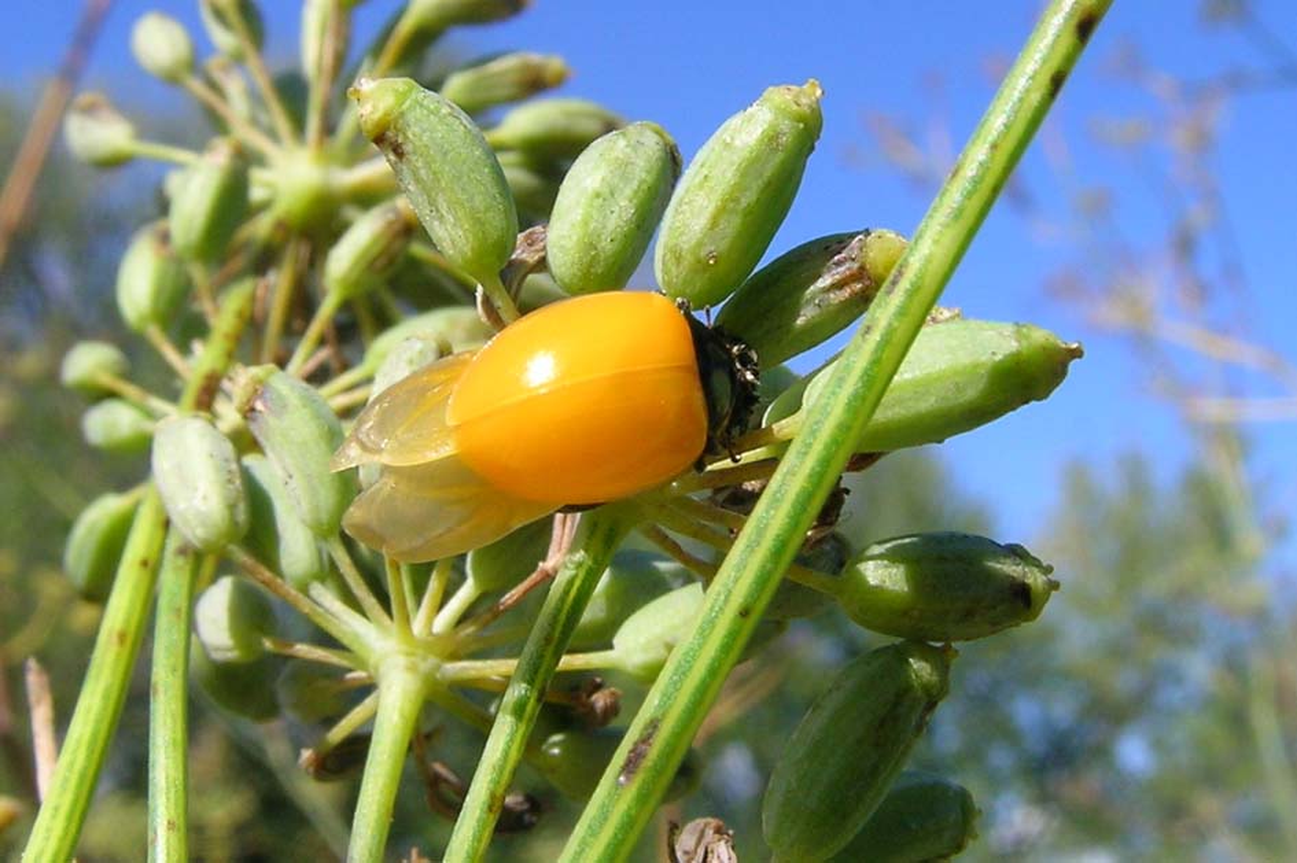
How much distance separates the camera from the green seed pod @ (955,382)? About 4.4cm
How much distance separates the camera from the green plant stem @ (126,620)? About 5.5cm
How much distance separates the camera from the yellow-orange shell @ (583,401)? About 4.2cm
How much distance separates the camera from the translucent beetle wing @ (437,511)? About 4.6cm
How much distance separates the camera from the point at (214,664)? About 5.9cm
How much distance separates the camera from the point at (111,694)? About 5.3cm
